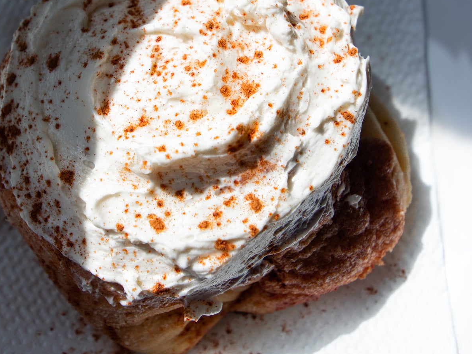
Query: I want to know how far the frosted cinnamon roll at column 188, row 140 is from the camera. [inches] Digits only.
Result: 9.1
